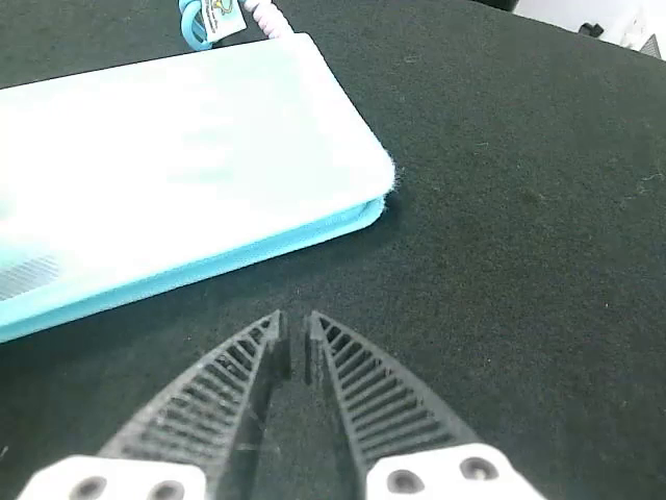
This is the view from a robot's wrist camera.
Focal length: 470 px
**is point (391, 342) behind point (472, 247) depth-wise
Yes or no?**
no

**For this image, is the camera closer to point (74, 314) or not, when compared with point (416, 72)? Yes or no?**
yes

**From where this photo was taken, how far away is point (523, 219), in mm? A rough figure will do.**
258

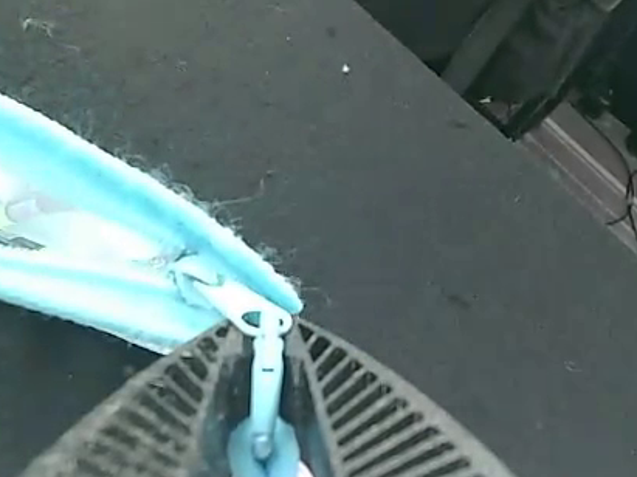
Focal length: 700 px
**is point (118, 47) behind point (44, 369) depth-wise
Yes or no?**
yes

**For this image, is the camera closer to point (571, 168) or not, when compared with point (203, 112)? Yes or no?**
no

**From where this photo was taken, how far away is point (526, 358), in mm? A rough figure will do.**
394

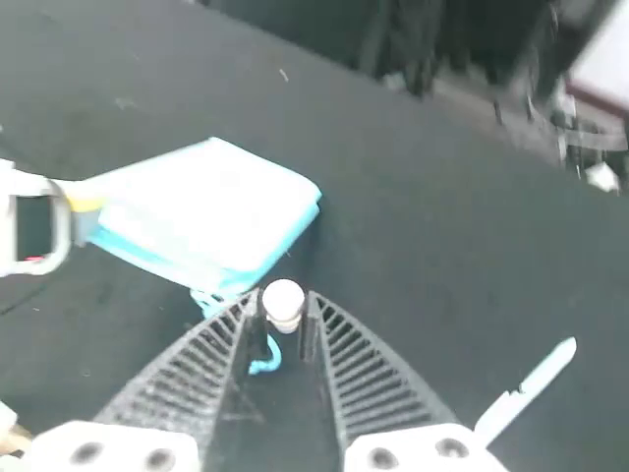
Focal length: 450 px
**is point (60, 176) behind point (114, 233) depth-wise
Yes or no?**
yes

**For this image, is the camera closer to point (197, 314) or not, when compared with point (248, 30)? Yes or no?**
yes

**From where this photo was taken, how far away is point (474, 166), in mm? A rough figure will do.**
482

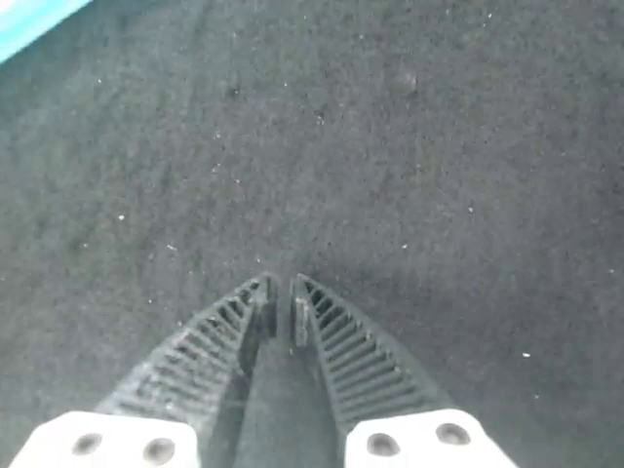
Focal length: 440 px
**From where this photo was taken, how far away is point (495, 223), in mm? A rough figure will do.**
137

